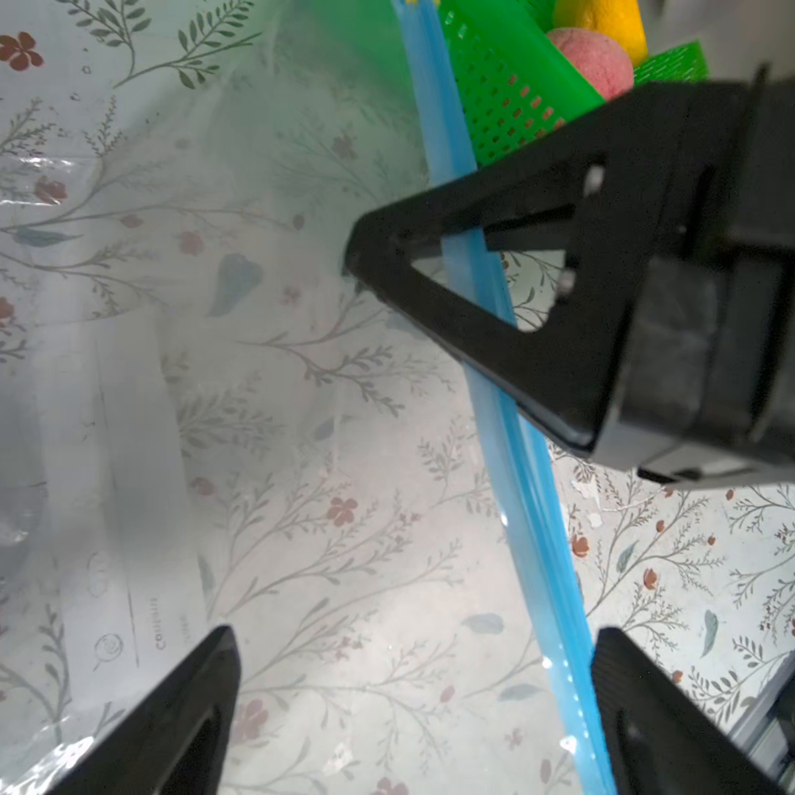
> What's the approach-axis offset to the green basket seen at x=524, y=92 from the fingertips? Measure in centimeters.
Approx. 16.2 cm
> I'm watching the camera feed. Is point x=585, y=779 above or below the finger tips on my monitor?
Below
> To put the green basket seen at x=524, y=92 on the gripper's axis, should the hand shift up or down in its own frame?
Up
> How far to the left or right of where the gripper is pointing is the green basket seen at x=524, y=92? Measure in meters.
Right 0.044 m
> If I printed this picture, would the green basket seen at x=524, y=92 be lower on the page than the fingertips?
No
